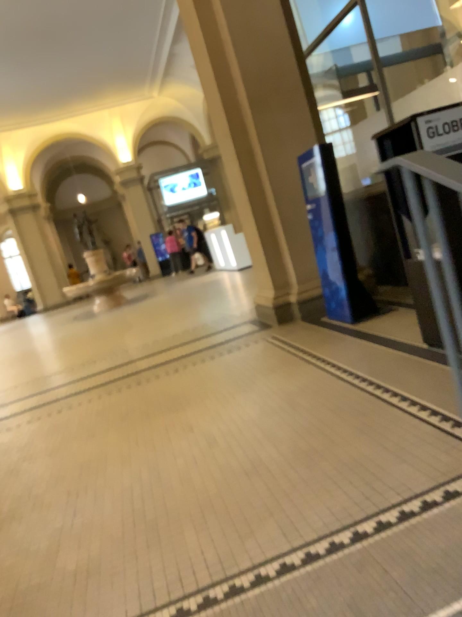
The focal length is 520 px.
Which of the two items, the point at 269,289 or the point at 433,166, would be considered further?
the point at 269,289

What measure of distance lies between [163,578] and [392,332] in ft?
8.05

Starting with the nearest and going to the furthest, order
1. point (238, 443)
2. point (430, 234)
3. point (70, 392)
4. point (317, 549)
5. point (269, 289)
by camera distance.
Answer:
point (430, 234) < point (317, 549) < point (238, 443) < point (70, 392) < point (269, 289)

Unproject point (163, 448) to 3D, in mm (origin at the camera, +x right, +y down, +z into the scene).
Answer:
(-355, 735, 2699)

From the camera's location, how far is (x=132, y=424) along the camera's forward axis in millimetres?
3248

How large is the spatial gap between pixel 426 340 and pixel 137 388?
2255 mm

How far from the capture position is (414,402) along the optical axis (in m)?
2.37

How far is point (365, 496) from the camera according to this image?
174 cm

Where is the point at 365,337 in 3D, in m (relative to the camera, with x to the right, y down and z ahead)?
(0.93, 0.21, 3.62)

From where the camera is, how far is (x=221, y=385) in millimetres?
3502

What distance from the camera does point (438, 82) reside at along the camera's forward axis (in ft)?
12.5

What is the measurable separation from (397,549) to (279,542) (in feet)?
1.21

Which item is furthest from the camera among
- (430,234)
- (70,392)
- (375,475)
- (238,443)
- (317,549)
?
(70,392)

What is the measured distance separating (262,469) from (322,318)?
101 inches

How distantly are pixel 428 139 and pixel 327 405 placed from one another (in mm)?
1420

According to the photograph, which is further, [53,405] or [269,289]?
[269,289]

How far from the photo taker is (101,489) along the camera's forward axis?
7.92ft

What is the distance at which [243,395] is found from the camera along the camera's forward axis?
10.4 feet

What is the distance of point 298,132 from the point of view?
14.6 ft

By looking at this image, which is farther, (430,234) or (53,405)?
(53,405)

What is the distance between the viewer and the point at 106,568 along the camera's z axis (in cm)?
177

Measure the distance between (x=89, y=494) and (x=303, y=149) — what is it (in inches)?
128

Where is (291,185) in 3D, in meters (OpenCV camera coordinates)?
(0.53, -1.07, 4.60)
